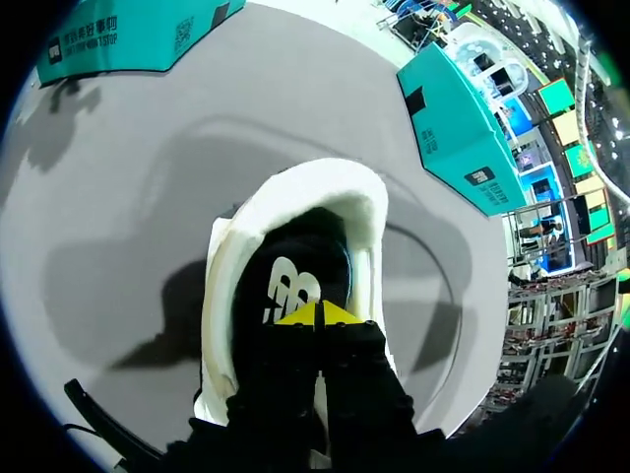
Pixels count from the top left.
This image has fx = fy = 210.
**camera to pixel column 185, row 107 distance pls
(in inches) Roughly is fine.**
About 6 in

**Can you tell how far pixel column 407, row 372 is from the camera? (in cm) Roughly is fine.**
About 20 cm

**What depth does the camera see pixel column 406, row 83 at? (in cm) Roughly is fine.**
About 36 cm

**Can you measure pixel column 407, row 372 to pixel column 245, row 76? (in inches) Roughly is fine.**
About 17 in

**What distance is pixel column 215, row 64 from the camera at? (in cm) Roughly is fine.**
About 18 cm

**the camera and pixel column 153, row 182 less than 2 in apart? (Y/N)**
N

